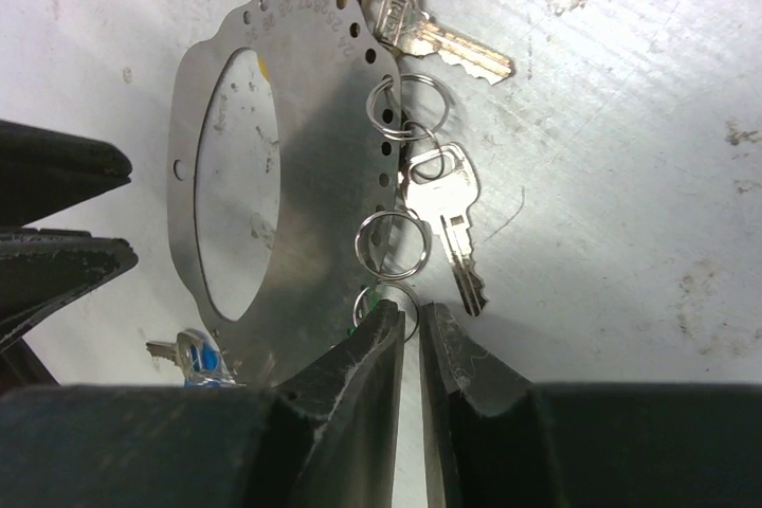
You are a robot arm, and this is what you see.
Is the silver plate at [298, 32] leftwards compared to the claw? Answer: Yes.
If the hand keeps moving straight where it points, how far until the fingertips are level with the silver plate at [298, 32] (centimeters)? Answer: 7.2
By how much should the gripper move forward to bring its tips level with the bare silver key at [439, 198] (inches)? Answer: 0.9
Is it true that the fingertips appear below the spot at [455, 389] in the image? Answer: No.
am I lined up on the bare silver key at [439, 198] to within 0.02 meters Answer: No.
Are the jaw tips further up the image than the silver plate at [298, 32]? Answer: No.
